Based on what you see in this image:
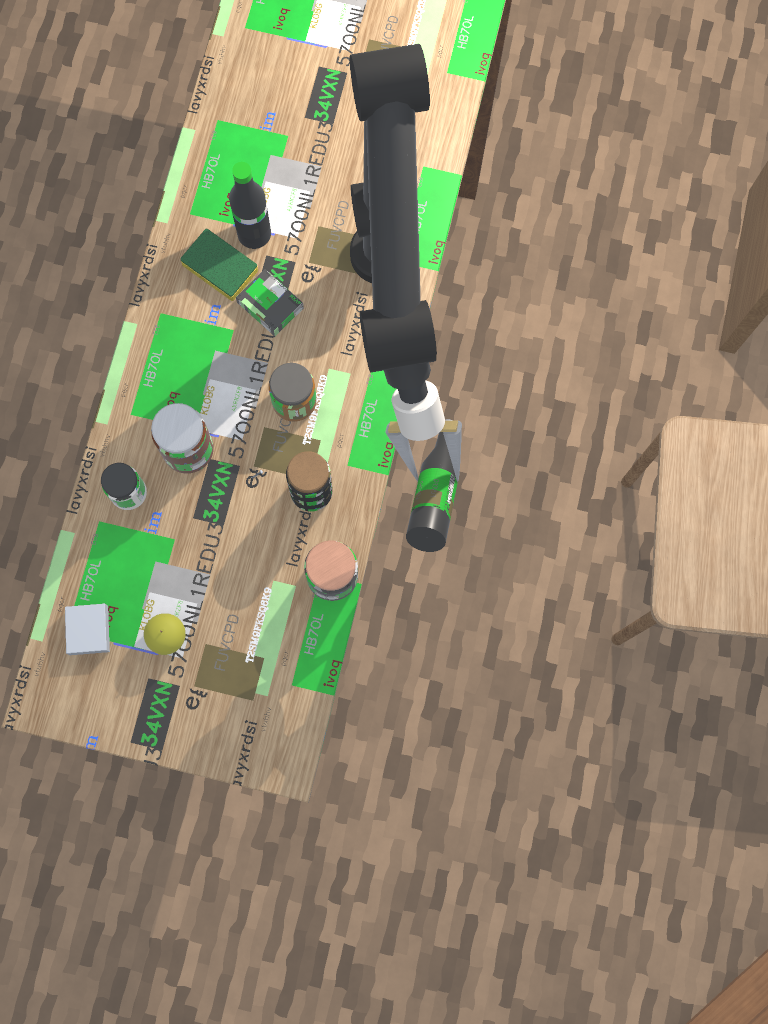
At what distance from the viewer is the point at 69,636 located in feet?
6.727

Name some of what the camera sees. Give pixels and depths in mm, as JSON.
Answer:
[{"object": "jar", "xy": [309, 481], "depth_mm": 1997}]

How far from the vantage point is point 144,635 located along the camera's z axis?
2.035 m

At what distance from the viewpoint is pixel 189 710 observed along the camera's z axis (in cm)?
205.5

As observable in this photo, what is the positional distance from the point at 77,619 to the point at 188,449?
33.4cm

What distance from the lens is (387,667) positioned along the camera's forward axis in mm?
2931

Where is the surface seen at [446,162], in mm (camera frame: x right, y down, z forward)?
(112, -628, 2272)

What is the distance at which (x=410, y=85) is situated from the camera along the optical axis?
5.304 ft

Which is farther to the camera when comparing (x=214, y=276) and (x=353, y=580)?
(x=214, y=276)

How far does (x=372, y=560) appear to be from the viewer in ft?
9.793

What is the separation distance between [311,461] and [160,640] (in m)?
0.374

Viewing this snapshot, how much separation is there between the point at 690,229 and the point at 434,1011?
6.442 ft

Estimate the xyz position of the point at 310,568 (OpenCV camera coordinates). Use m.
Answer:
(-0.116, 0.089, 2.002)

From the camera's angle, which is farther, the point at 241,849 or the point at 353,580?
the point at 241,849

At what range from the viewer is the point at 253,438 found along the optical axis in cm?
215.6

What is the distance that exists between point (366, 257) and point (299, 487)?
46.0cm

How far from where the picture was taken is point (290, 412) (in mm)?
2106

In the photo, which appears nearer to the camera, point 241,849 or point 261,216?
point 261,216
